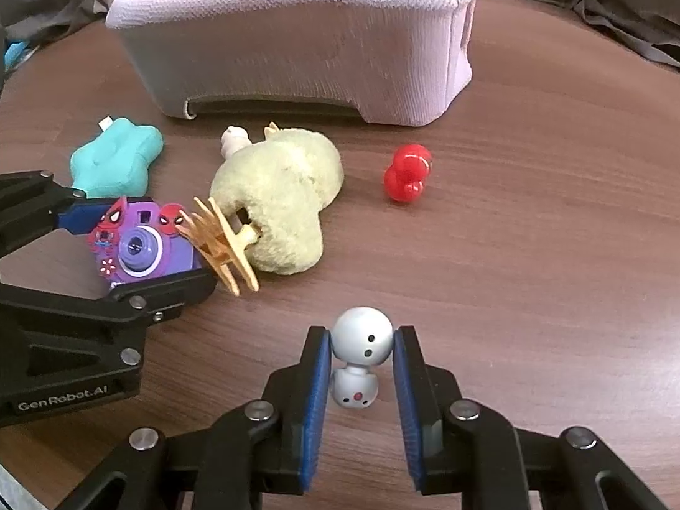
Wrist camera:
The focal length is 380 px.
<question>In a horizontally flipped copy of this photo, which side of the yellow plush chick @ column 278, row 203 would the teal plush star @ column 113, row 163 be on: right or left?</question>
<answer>right</answer>
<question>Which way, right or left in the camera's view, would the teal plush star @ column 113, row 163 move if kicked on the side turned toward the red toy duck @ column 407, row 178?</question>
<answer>left</answer>
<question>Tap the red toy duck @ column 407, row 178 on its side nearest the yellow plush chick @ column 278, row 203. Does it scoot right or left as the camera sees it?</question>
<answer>right</answer>
